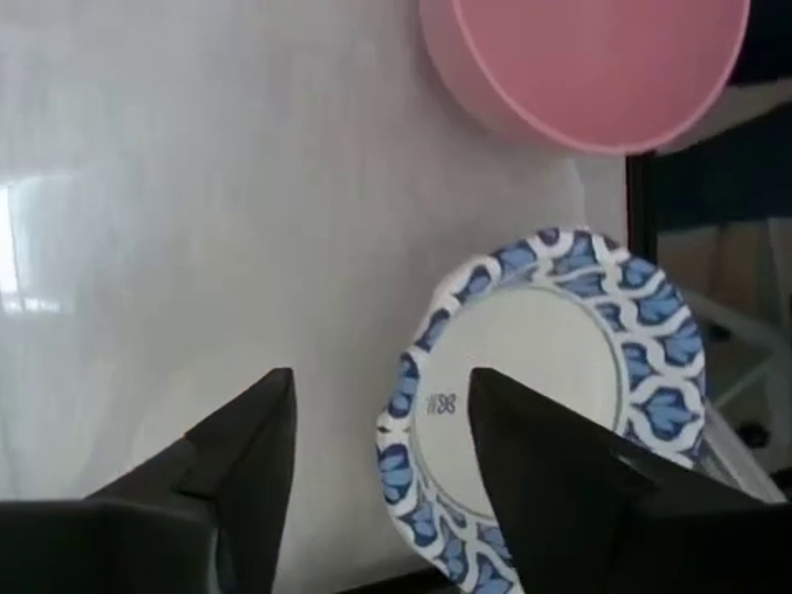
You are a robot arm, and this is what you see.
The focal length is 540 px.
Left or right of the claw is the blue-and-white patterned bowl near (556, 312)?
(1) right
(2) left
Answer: 1
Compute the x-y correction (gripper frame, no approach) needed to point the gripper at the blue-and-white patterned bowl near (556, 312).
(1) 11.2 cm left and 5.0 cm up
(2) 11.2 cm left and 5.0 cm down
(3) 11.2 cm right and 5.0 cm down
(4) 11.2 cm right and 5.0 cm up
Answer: 3
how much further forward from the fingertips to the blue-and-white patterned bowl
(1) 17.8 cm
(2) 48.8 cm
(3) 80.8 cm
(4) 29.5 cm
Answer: 1
